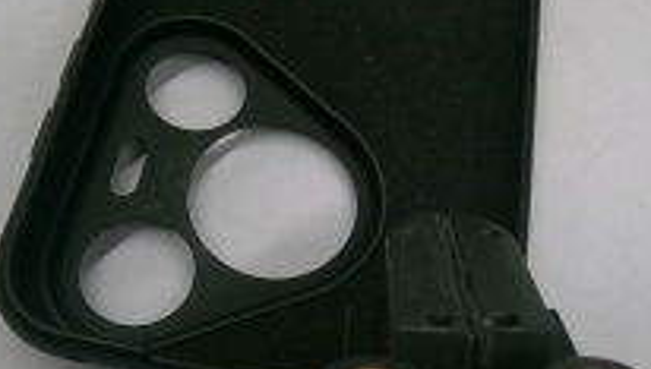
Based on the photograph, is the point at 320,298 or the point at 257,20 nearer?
the point at 320,298

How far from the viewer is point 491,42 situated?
13.1 cm

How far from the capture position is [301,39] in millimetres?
125

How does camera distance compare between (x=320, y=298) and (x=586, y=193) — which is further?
(x=586, y=193)

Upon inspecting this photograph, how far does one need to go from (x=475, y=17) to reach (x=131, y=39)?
64mm

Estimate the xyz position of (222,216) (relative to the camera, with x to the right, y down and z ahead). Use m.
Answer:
(-0.017, 0.006, 0.120)

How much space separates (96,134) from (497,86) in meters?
0.070

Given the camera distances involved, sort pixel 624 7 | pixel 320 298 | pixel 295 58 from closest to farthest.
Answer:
pixel 320 298 → pixel 295 58 → pixel 624 7

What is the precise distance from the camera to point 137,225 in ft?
0.373

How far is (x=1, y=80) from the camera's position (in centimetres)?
12.8

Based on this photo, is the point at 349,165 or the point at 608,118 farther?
the point at 608,118

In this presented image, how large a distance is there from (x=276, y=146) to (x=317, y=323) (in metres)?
0.035

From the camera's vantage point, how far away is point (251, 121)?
0.123 m

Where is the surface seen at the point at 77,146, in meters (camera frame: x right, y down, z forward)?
(-0.039, -0.006, 0.111)

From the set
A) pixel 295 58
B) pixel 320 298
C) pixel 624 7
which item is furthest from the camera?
pixel 624 7

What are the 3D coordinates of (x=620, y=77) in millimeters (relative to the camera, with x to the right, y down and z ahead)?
(62, -23, 141)

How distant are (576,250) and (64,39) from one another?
0.102 m

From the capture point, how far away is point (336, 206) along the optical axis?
112 millimetres

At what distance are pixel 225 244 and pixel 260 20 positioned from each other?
41 millimetres

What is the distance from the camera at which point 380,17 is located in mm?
131

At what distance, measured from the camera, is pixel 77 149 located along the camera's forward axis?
111 millimetres

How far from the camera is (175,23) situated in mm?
121

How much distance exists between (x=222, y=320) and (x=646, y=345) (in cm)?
7.3
